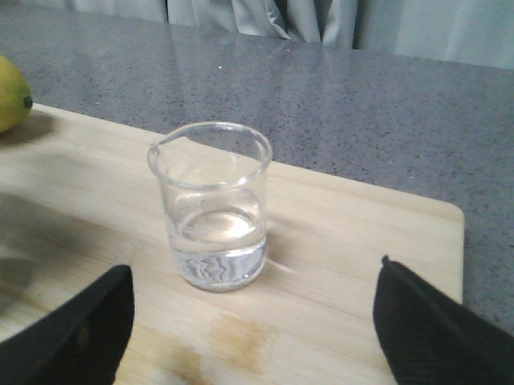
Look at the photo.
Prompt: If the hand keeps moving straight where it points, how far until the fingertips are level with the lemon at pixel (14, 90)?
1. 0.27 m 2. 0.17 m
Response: 2

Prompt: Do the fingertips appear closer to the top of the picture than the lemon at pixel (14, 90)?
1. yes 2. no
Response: 2

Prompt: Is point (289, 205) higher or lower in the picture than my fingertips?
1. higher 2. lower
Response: 1

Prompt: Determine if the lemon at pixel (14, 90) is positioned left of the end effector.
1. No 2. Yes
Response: 2

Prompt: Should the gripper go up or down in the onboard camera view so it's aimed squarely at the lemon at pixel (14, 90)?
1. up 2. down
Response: 1

